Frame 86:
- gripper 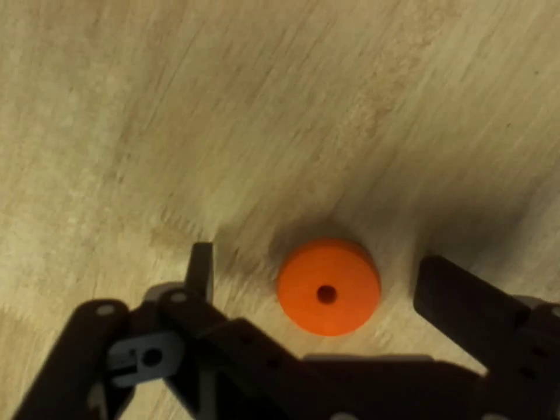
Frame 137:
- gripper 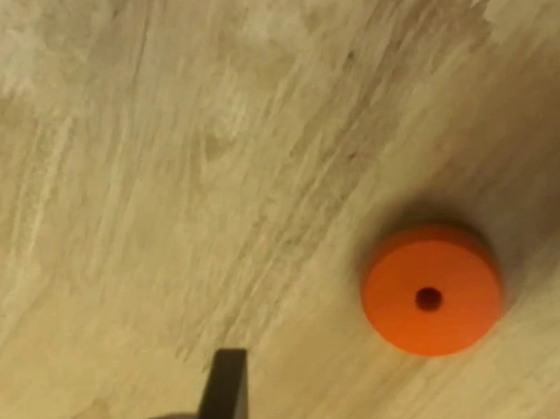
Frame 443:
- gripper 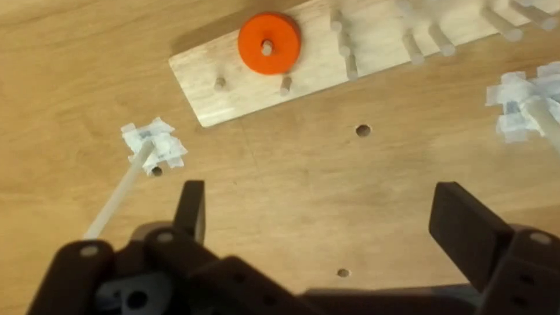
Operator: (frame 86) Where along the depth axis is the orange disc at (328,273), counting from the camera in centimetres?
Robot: It's 15.1 centimetres away.
